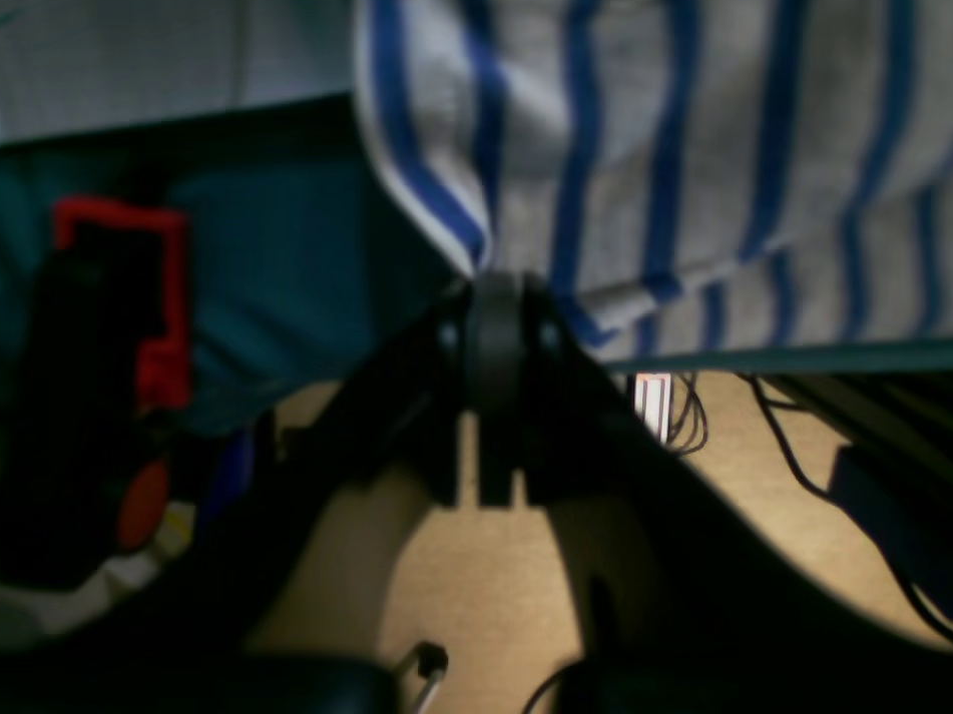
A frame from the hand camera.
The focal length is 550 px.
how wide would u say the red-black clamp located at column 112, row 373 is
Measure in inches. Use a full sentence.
The red-black clamp located at column 112, row 373 is roughly 1.7 in across.
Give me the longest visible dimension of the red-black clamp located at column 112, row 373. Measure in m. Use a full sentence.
The actual length of the red-black clamp located at column 112, row 373 is close to 0.095 m.
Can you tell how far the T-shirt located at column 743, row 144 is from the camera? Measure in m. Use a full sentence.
The distance from the camera to the T-shirt located at column 743, row 144 is 0.133 m.
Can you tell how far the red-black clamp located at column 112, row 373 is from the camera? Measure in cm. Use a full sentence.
From where the picture was taken, the red-black clamp located at column 112, row 373 is about 13.2 cm away.
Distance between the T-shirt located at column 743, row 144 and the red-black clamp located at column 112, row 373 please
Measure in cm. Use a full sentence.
distance from the T-shirt located at column 743, row 144 to the red-black clamp located at column 112, row 373 is roughly 16.4 cm
